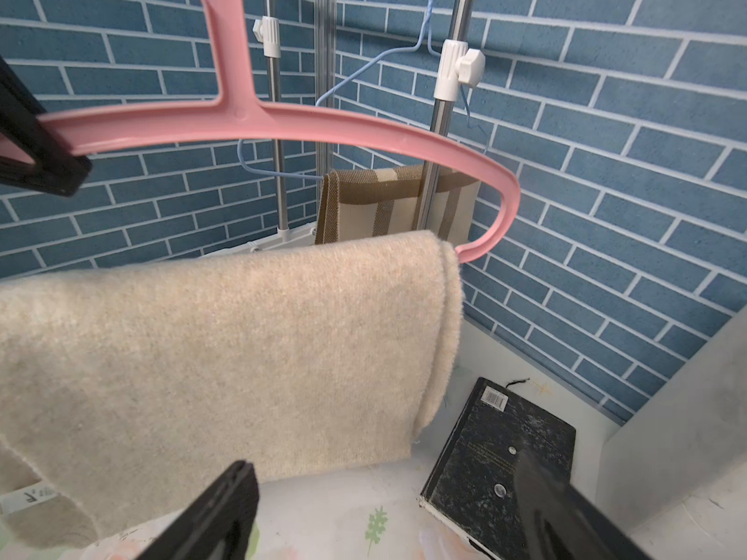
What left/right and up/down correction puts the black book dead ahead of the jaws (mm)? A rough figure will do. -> Adjust 108 mm to the right and 289 mm down.
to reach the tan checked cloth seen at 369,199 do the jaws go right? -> no
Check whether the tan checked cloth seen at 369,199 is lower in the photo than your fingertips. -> No.
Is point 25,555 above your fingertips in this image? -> No.
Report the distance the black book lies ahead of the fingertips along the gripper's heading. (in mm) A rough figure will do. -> About 177 mm.
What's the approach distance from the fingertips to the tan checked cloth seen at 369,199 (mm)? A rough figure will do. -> Close to 327 mm.
